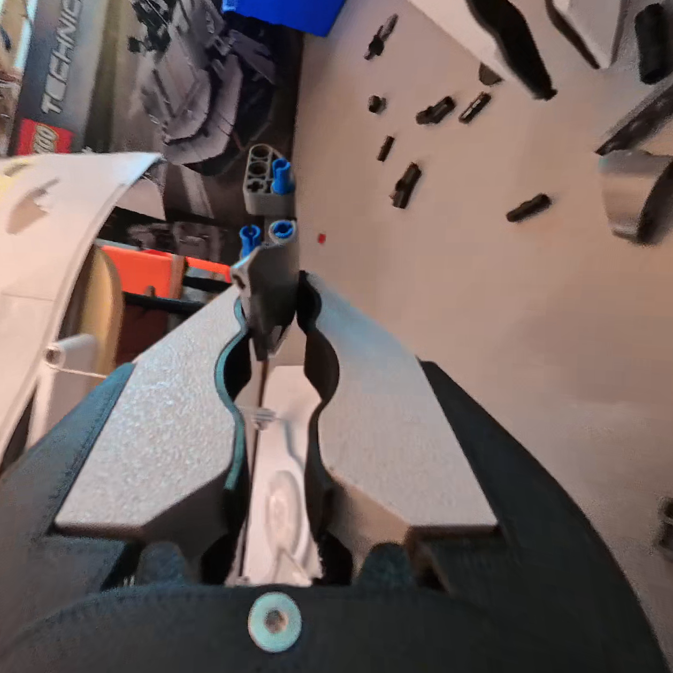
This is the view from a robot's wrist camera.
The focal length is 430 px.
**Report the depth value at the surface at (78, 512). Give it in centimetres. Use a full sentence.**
The surface at (78, 512) lies at roughly 6.1 cm from the camera.

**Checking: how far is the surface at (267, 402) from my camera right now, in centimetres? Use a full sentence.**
In this image, the depth of the surface at (267, 402) is roughly 40.7 cm.

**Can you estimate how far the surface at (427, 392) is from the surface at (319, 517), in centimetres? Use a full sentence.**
Taking depth into account, the surface at (319, 517) and the surface at (427, 392) are 3.2 cm apart.

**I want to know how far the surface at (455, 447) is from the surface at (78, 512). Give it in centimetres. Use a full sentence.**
The Euclidean distance from the surface at (455, 447) to the surface at (78, 512) measures 6.2 cm.

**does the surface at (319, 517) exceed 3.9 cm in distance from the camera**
yes

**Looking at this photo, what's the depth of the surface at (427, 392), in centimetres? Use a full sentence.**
The surface at (427, 392) sits 9.0 cm from the camera.

